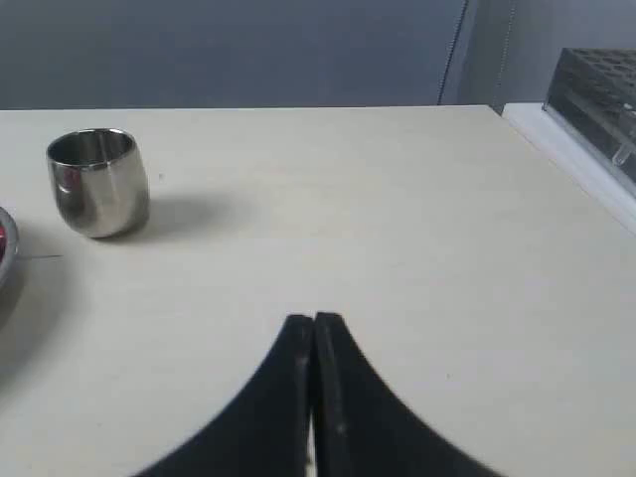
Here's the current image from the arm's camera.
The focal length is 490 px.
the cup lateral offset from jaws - Left by 0.166 m
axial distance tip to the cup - 0.269 m
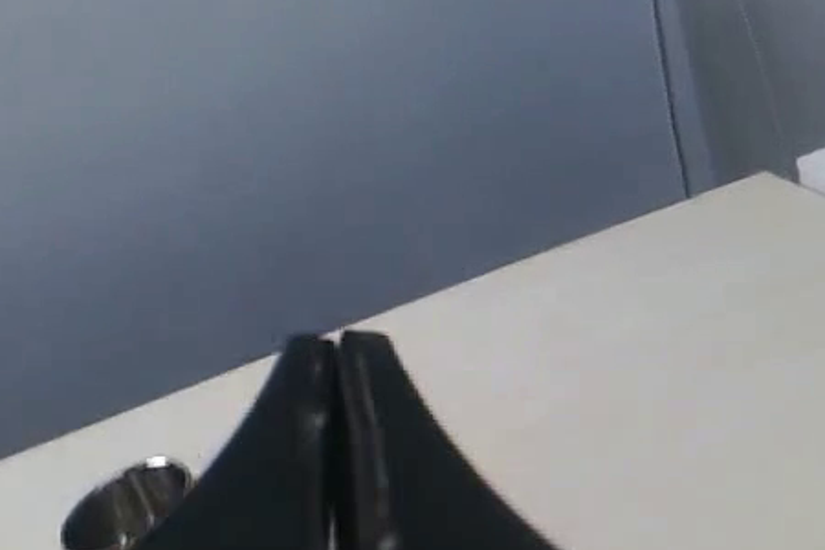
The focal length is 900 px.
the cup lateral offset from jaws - Left by 0.108 m
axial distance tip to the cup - 0.278 m
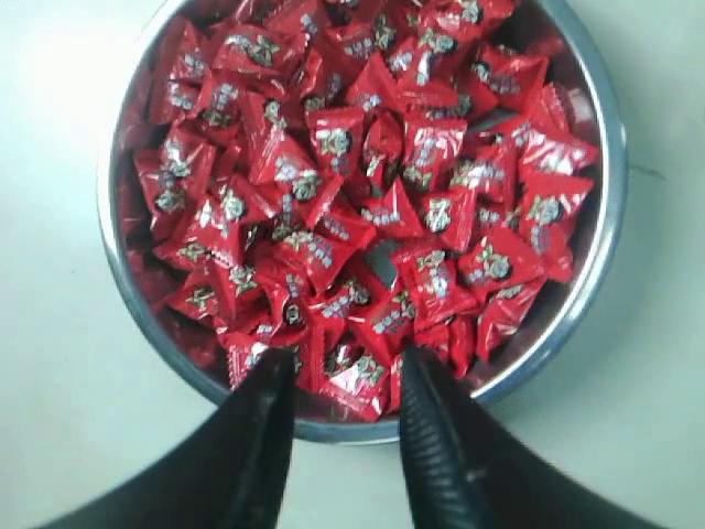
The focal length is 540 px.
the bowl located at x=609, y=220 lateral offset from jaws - Right by 0.099 m
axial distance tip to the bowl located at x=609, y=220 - 0.094 m
